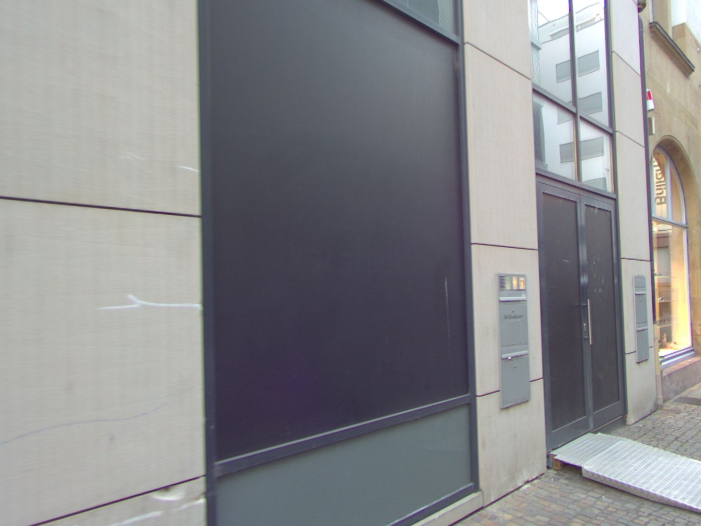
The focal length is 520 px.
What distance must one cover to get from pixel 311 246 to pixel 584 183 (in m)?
3.54

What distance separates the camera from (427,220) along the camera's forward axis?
3243 mm

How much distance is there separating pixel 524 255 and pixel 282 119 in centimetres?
235

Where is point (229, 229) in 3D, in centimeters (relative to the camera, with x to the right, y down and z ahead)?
(-52, -14, 224)

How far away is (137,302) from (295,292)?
76 centimetres

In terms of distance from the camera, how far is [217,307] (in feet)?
7.09

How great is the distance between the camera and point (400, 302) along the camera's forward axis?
304 centimetres

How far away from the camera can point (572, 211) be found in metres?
4.80

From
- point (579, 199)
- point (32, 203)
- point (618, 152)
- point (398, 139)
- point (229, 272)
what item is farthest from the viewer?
point (618, 152)

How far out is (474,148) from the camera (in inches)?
143

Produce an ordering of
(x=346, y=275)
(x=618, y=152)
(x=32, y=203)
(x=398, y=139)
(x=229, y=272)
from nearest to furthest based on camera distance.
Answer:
(x=32, y=203), (x=229, y=272), (x=346, y=275), (x=398, y=139), (x=618, y=152)

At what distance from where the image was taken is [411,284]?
3.11 meters

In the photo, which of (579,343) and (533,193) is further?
(579,343)

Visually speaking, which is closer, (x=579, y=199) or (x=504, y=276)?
(x=504, y=276)

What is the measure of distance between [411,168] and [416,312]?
0.82 meters

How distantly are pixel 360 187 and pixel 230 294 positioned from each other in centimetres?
98

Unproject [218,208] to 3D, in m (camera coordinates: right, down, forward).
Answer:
(-0.56, -0.22, 2.21)

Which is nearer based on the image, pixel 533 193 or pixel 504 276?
pixel 504 276

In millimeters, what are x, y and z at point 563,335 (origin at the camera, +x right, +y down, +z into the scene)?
(1894, 623, 4598)

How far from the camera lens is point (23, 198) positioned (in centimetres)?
169

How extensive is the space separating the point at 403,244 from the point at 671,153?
748 cm

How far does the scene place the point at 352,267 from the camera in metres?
2.77

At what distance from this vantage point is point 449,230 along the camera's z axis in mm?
3431
